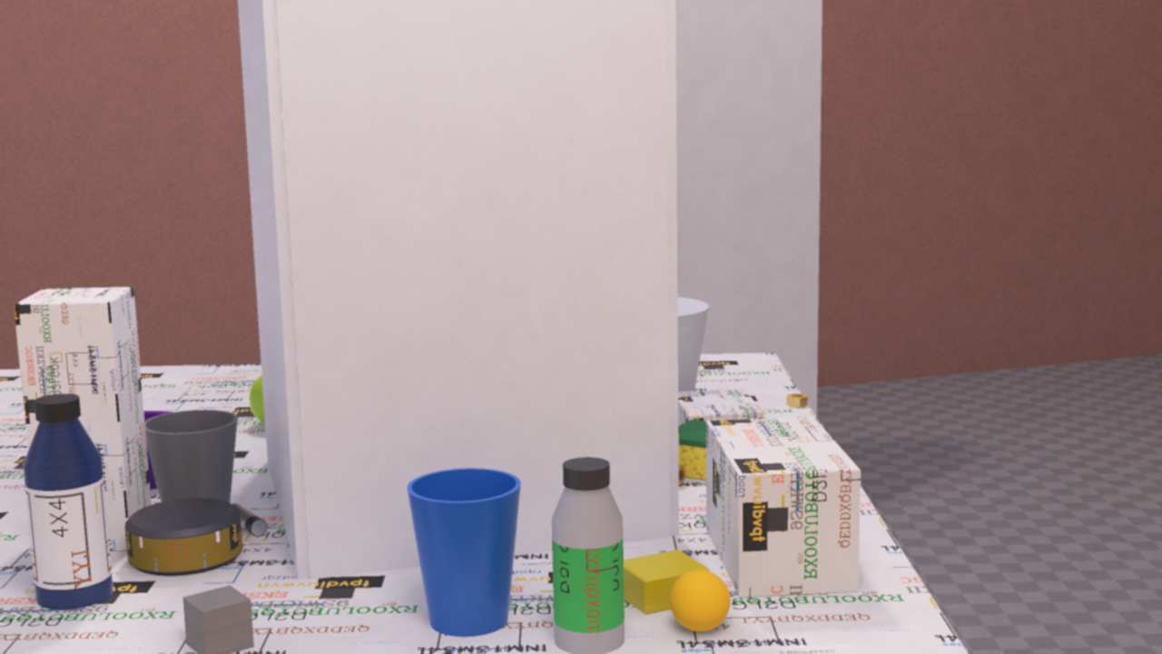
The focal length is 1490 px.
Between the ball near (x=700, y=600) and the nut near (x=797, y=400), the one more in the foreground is the ball.
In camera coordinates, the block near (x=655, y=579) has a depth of 1.007 m.
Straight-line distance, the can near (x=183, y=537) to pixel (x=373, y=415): 0.167 m.
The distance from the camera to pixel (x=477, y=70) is 1.048 m.
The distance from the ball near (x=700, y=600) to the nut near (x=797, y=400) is 0.598 m.
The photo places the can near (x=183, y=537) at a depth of 1.088 m.
